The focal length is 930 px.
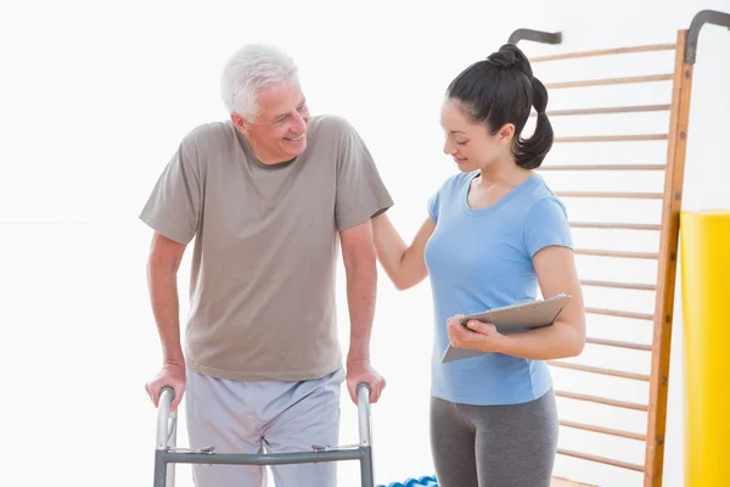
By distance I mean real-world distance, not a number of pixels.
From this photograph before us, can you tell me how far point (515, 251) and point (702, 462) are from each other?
1.52m

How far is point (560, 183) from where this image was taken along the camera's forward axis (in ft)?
13.6

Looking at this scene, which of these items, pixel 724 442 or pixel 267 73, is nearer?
pixel 267 73

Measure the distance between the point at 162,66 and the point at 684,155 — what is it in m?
2.13

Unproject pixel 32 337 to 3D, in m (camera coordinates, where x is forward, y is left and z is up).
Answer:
(3.98, 1.43, -0.40)

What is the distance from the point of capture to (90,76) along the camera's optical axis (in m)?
3.79

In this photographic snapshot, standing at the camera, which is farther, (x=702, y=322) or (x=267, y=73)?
(x=702, y=322)

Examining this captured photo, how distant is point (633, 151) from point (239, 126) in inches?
86.2

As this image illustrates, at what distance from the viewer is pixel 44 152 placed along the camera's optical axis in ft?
12.4

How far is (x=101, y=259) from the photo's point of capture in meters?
4.20

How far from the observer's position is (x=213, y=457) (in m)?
1.92

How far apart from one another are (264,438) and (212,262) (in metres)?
0.43

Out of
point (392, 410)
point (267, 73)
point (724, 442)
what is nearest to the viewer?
point (267, 73)

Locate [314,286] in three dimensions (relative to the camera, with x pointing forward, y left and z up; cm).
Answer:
(213, 12, -10)

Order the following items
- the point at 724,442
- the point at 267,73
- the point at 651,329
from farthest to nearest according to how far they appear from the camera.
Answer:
the point at 651,329 → the point at 724,442 → the point at 267,73

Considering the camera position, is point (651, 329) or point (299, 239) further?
point (651, 329)

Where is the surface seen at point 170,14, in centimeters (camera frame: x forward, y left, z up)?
(390, 81, 96)

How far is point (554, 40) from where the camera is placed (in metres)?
4.05

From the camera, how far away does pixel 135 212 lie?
4.11 meters

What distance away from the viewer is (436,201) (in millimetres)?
2277

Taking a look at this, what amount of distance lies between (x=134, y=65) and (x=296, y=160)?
6.50 ft

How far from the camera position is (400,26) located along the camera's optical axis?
448 centimetres

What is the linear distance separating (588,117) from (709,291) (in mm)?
1213
